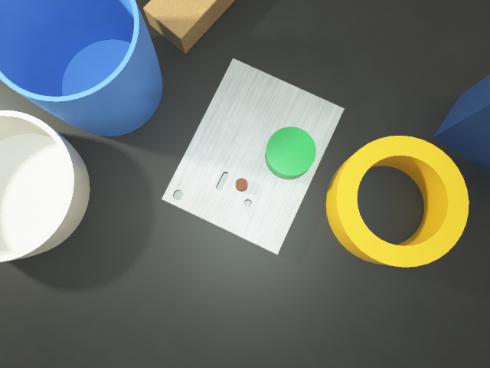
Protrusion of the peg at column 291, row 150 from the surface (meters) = 0.023
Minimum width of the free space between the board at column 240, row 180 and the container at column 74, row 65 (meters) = 0.046
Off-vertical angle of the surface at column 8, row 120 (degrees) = 3
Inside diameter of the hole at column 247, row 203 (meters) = 0.007
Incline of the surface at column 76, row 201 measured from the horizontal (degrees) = 87
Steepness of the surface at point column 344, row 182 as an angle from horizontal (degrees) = 1
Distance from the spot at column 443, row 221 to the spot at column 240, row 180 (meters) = 0.174
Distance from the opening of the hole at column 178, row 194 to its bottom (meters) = 0.005
